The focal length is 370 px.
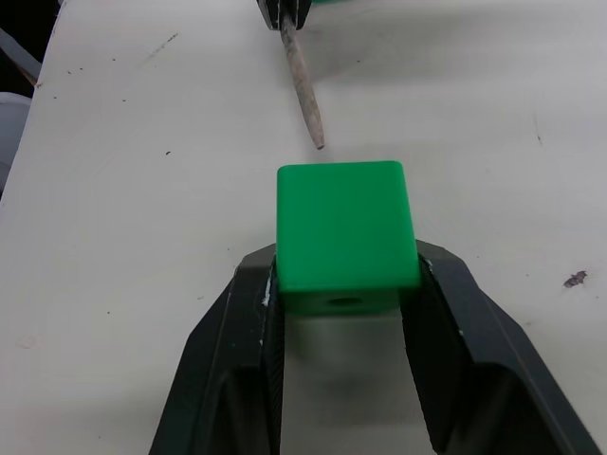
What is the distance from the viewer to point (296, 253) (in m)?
0.074

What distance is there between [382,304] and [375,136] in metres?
0.060

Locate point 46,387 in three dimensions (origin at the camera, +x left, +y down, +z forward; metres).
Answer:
(0.065, 0.041, 0.093)

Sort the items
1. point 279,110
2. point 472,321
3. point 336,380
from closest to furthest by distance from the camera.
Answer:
point 472,321 < point 336,380 < point 279,110

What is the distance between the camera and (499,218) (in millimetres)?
108

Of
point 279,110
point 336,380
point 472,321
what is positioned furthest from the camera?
point 279,110

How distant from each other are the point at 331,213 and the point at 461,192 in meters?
0.055

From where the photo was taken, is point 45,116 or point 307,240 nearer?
point 307,240

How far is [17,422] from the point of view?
90 mm

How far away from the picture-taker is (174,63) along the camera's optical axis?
0.138m

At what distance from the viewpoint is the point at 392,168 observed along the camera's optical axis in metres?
0.081

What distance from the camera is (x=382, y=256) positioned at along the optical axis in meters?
0.073

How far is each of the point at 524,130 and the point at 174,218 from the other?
0.116 meters

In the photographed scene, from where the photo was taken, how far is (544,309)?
0.317ft

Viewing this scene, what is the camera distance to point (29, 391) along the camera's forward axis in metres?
0.092

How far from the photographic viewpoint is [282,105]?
127 mm

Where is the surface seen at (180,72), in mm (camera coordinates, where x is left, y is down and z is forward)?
(45, -56, 135)

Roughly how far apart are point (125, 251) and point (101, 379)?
0.112ft

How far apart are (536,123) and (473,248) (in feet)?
0.176

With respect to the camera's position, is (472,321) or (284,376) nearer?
(472,321)

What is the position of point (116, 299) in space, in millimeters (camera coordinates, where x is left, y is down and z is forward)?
(51, 20, 101)

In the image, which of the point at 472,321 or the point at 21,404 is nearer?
the point at 472,321
